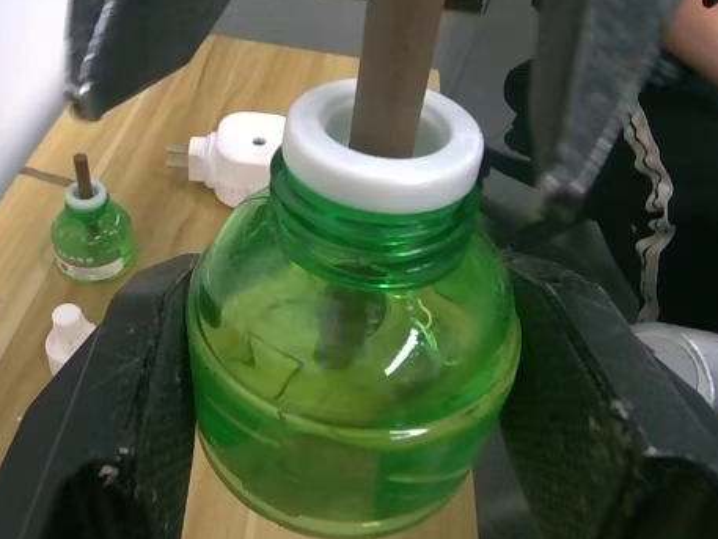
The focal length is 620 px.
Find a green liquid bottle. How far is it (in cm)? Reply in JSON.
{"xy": [354, 376], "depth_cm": 6.8}
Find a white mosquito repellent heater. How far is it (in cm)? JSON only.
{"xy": [244, 151], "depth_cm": 36.1}
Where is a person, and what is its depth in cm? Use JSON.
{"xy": [715, 142], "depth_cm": 87.4}
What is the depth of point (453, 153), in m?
0.064
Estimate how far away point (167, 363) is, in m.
0.070
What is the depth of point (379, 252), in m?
0.065
